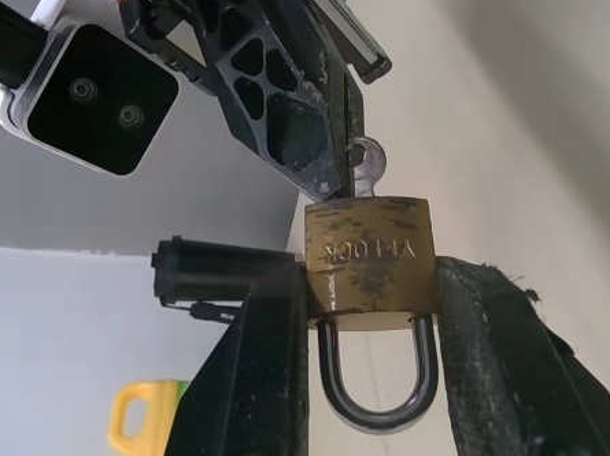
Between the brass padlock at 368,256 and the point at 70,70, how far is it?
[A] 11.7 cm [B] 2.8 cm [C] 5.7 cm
[A]
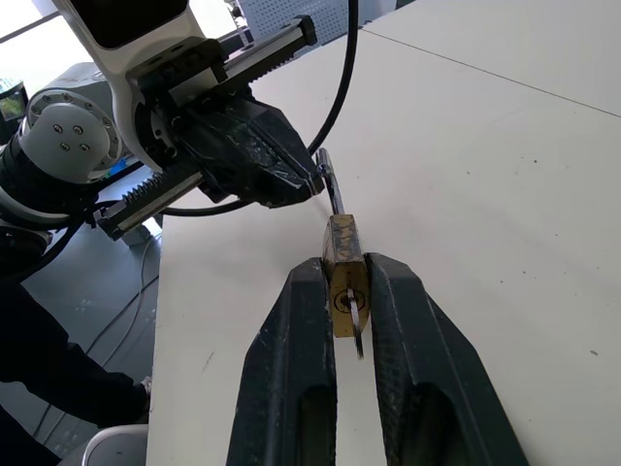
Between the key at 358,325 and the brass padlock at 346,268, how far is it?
1.4 cm
